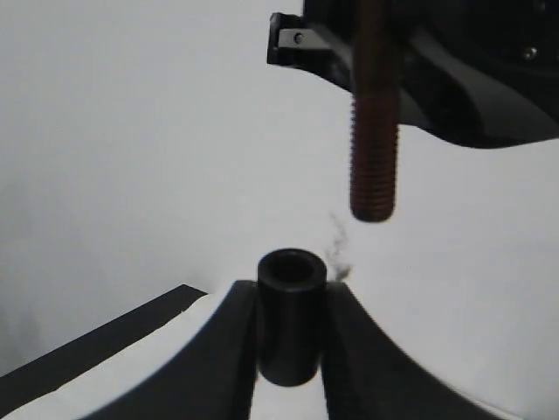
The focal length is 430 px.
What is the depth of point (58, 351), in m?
0.622
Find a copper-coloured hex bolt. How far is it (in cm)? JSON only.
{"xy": [375, 131], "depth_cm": 8.8}
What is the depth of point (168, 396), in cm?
6.5
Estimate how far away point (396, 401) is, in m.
0.065
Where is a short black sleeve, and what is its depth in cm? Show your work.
Position in the image: (290, 328)
Endpoints: (292, 248), (292, 386)
Size in pixels = 386 - 248 = 138 px
Real size: about 3.5 cm
Depth = focal length * real size / size in pixels = 430 * 3.5 / 138 = 10.9 cm
